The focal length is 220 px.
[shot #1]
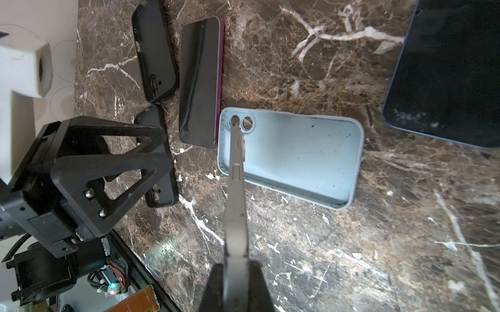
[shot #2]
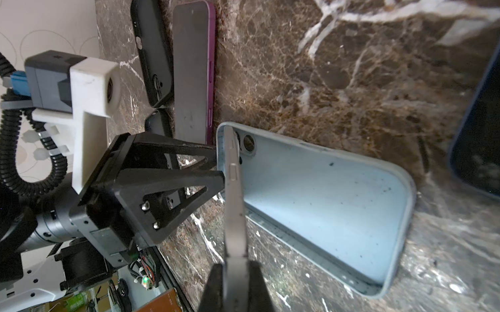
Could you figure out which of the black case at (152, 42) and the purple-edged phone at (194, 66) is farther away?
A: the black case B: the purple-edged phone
A
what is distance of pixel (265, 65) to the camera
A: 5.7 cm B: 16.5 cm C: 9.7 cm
B
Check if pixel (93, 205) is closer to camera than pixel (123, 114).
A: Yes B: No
A
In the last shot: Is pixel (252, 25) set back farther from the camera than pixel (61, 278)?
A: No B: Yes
A
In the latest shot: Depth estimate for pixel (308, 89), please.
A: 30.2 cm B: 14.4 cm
B
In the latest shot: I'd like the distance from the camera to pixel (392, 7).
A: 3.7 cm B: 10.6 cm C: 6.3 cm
B
